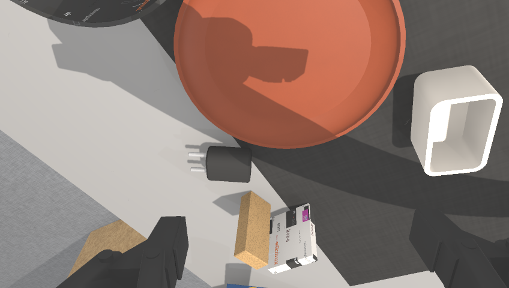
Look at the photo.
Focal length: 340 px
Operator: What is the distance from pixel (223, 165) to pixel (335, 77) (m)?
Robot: 0.118 m
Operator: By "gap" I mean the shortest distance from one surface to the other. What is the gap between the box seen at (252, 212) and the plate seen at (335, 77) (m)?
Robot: 0.073 m
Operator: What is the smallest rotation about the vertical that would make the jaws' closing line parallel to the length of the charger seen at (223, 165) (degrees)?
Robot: 2°
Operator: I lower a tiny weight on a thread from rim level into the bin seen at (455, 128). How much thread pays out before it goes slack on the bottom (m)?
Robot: 0.035 m
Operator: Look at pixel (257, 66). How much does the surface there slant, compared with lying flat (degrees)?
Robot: 0°
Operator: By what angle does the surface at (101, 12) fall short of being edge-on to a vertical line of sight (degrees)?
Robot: 0°
